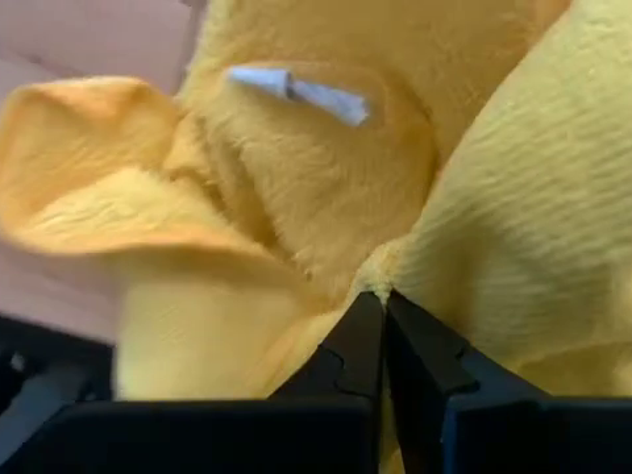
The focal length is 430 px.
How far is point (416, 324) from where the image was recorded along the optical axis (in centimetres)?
8.3

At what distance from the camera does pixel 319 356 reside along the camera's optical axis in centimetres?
7.1

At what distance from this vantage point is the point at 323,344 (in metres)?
0.08

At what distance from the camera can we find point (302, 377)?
0.212 feet

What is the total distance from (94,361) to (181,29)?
19.0cm

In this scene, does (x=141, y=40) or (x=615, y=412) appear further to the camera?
(x=141, y=40)

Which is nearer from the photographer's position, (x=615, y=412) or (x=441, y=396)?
(x=615, y=412)

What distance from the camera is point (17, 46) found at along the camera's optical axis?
0.21 metres

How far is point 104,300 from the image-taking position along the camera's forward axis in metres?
0.25

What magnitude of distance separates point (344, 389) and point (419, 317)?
0.102ft

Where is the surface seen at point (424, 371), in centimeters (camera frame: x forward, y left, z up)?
(6.8, -1.8, -2.2)

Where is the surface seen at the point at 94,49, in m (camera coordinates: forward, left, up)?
(0.206, 0.103, 0.087)

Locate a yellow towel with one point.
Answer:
(370, 269)

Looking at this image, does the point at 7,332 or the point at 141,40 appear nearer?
the point at 141,40

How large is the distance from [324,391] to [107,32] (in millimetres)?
208

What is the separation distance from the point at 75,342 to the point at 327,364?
0.776 feet

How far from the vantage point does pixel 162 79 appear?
0.21 m

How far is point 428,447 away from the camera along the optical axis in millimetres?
68
